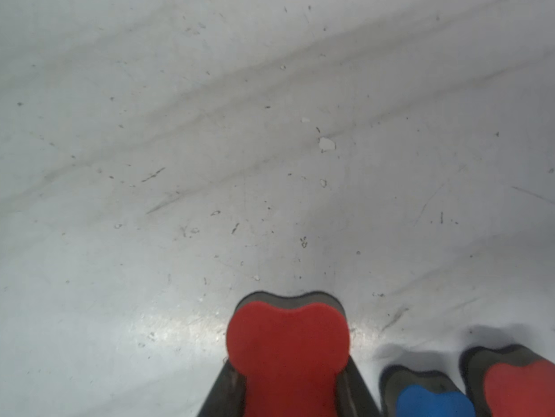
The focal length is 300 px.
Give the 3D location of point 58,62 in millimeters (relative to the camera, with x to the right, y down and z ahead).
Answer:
(-113, -71, 159)

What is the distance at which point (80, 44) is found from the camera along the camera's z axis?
15.8 cm

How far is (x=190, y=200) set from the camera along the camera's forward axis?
15.6 cm

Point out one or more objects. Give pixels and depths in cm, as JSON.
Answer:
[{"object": "held red eraser", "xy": [287, 339], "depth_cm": 8.3}]

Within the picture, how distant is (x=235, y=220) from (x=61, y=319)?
0.340 ft

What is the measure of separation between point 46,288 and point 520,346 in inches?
9.68

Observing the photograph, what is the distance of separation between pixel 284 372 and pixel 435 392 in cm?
9.1

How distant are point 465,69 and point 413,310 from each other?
0.117 m

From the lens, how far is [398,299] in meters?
0.152

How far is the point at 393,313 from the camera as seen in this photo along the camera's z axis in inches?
5.98

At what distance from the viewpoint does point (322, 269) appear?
0.504 ft

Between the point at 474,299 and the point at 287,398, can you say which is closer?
the point at 287,398

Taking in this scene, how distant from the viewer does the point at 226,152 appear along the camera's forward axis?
0.155 metres

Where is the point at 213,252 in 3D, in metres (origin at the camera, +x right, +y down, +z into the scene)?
(-0.033, 0.021, 0.157)

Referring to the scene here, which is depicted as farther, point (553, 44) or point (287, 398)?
point (553, 44)

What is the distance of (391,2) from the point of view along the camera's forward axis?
0.484ft

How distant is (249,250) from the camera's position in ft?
0.510
